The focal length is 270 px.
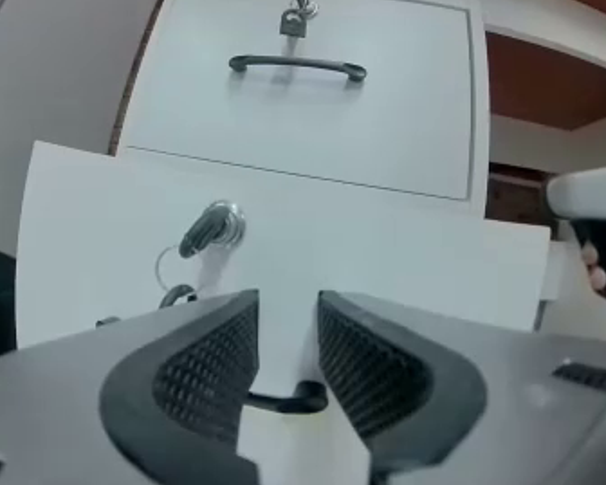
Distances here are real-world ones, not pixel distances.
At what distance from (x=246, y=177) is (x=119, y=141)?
13.6cm

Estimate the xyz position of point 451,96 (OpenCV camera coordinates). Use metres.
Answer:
(0.124, -0.111, 0.185)

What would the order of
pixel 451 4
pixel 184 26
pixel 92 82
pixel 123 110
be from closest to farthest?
pixel 451 4
pixel 184 26
pixel 92 82
pixel 123 110

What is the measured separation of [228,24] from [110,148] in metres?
0.857

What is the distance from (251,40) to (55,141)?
720mm

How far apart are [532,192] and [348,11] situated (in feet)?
2.848

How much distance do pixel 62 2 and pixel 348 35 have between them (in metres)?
0.790

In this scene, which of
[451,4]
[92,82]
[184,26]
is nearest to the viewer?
[451,4]

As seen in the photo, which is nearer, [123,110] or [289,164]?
[289,164]

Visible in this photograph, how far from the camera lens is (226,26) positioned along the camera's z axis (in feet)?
0.628

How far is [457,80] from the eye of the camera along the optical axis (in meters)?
0.182

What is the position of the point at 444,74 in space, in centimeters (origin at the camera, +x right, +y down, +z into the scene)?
(12.1, -13.0, 18.3)

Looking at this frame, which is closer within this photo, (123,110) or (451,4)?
(451,4)

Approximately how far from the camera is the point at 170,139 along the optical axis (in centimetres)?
21.1

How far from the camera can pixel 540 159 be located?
0.558 metres

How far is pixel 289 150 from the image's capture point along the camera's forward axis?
0.203 m

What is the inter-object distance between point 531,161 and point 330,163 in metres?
0.672

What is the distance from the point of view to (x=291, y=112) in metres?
0.199

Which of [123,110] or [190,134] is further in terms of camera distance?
[123,110]

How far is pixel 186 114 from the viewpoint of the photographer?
0.207 m

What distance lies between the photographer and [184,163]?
0.213 metres

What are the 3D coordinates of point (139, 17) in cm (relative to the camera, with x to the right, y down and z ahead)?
(-56.6, -73.2, 62.0)

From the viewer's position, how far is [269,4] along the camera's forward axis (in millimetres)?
185
